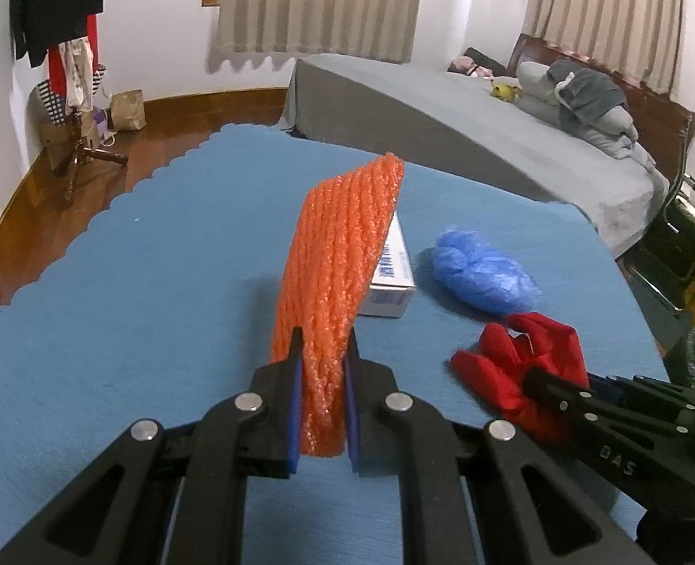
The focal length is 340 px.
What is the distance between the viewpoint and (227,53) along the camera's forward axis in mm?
1730

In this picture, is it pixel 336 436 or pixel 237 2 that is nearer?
pixel 336 436

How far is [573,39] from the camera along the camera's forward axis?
66.87 inches

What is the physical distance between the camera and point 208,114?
193.9 cm

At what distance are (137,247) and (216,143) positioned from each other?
0.237m

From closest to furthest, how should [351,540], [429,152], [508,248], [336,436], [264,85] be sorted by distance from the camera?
1. [336,436]
2. [351,540]
3. [508,248]
4. [429,152]
5. [264,85]

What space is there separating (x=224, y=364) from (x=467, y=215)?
292mm

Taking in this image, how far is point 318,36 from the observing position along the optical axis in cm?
188.4

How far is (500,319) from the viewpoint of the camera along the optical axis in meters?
0.240

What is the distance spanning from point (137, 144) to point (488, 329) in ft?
6.576

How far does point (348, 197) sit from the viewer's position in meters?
0.137

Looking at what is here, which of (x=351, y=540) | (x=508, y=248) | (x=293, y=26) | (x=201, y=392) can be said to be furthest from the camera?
(x=293, y=26)

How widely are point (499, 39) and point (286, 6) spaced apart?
2.049 m

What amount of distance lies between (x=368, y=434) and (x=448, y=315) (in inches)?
7.08

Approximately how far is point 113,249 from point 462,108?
3.873 feet

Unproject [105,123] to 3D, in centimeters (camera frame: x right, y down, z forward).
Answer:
(-148.6, -96.5, 150.7)

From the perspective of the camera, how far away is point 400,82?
3.948ft

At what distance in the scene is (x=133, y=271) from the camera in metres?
0.223

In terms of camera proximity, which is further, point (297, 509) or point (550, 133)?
point (550, 133)

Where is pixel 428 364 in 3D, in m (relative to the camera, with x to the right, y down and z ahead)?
(0.052, 0.052, 0.206)

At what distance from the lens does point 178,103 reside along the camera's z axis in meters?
1.783

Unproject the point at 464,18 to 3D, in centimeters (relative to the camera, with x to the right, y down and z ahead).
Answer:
(116.4, -242.0, 228.4)

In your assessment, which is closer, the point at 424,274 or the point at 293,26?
the point at 424,274
